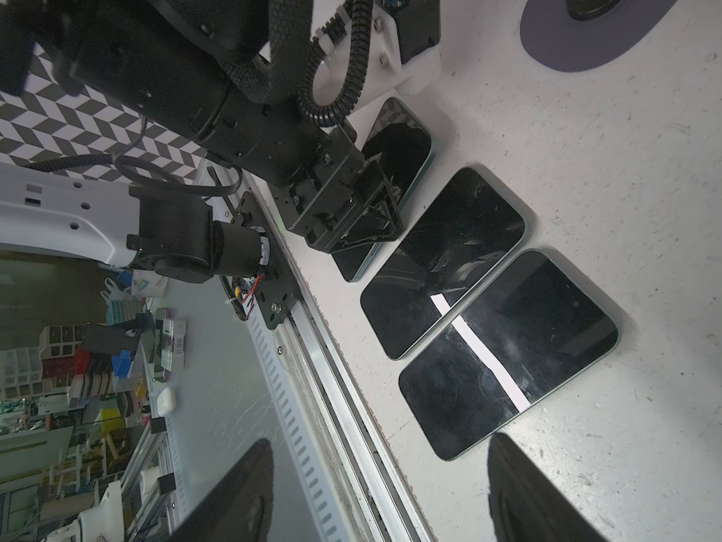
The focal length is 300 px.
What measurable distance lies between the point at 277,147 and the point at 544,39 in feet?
0.619

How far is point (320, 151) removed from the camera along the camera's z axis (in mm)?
202

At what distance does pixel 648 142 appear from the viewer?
16.3 centimetres

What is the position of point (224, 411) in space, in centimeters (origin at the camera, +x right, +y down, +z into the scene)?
(-20.7, 20.3, 45.6)

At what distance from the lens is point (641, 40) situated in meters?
0.170

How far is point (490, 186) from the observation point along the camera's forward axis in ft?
0.694

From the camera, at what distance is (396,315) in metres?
0.255

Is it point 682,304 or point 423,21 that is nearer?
point 682,304

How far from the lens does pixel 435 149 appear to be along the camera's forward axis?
0.253m

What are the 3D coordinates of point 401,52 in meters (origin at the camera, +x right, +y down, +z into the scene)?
(0.025, -0.120, 0.183)

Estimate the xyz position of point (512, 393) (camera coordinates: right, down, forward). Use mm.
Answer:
(97, 74, 187)

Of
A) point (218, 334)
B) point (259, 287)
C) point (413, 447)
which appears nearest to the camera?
point (413, 447)

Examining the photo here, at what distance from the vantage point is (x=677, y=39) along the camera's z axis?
161mm

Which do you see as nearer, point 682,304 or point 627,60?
point 682,304

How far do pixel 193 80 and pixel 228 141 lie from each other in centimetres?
2.9

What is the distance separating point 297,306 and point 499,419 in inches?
9.48

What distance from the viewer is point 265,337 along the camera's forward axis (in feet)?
1.309

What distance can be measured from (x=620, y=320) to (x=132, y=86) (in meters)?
0.265

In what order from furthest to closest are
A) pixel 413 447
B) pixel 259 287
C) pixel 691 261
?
pixel 259 287 > pixel 413 447 > pixel 691 261

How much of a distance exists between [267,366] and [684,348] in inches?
15.03

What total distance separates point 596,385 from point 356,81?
0.207 m

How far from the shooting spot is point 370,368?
0.276 m

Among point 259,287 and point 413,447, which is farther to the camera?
point 259,287
